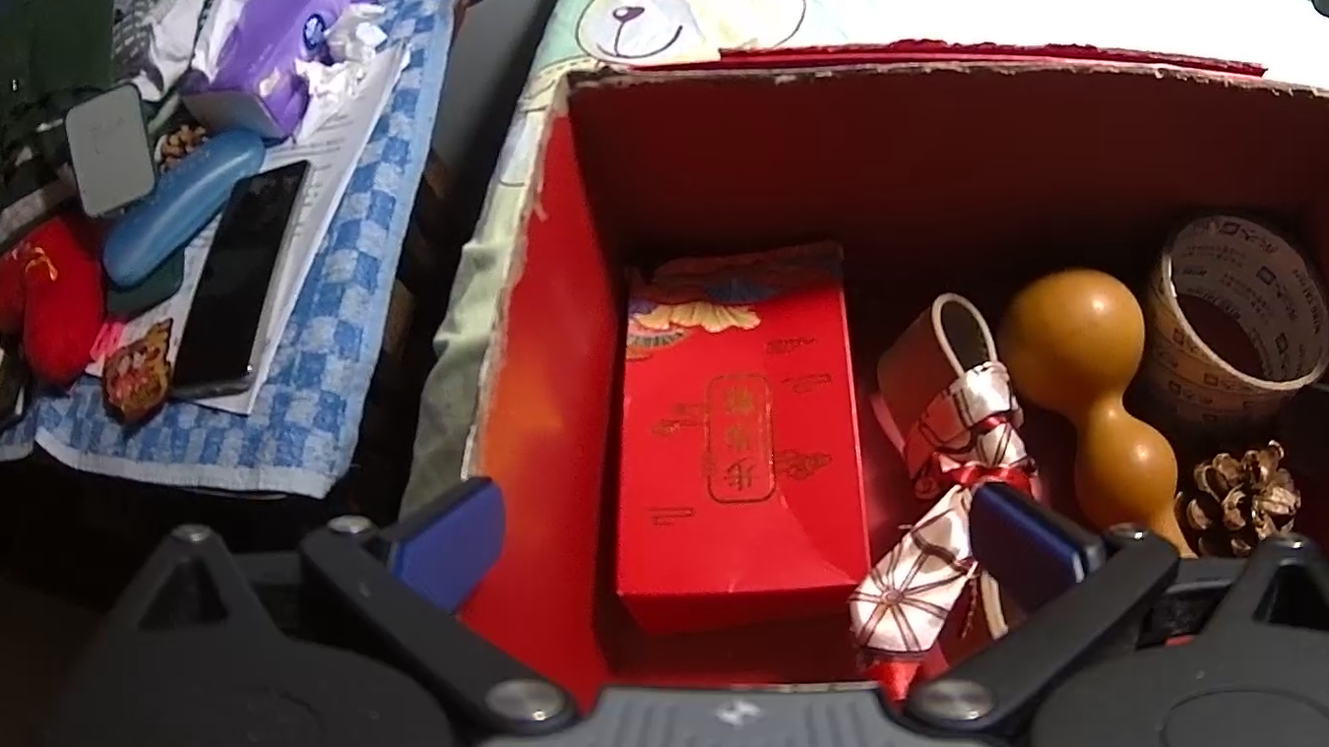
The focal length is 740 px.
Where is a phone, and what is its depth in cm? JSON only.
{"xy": [220, 343], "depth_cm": 34.6}
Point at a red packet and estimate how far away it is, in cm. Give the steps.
Pixel: (739, 504)
Edge pixels: (621, 450), (855, 428)
Size in the image = √((855 - 621)² + (450 - 428)²) = 235 px
True size ≈ 7.7 cm
Distance = focal length × true size / size in the image = 740 × 7.7 / 235 = 24.2 cm
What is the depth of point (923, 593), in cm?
19.2
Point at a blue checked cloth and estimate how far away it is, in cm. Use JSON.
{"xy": [296, 442], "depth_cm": 31.9}
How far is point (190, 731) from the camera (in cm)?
4.2
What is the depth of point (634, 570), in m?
0.216
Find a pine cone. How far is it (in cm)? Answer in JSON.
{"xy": [1248, 499], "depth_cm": 20.8}
